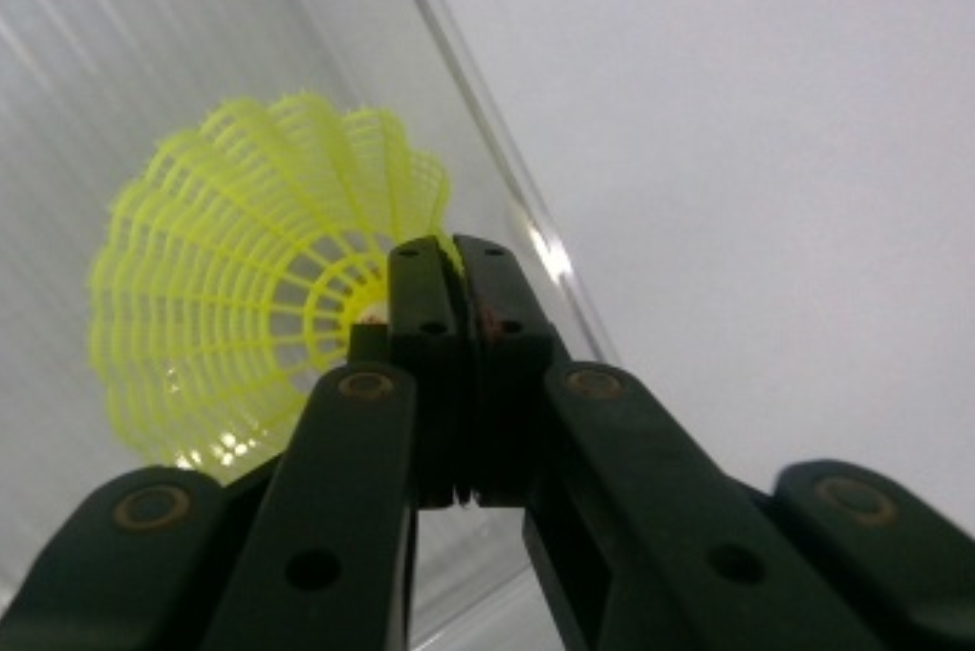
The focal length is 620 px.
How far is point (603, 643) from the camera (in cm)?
6.4
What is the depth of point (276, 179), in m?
0.142
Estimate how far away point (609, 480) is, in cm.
6.2
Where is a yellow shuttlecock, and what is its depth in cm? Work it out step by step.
Position in the image: (268, 210)
Edge pixels: (118, 429), (366, 109)
Apparent size = √((366 − 118)² + (429 − 109)²) = 405 px
Actual size ≈ 9.7 cm
Distance = focal length × actual size ÷ apparent size = 620 × 9.7 ÷ 405 = 14.8 cm
